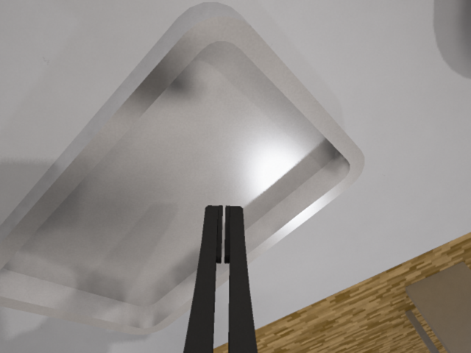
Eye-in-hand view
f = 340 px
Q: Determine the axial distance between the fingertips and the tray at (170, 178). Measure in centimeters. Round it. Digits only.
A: 4
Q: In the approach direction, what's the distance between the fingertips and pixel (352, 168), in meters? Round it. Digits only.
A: 0.04
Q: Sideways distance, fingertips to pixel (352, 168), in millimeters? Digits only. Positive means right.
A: 60
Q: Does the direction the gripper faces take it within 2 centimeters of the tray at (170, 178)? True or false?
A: False
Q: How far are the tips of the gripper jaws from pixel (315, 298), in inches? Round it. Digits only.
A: 8
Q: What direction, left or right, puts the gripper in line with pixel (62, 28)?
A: left
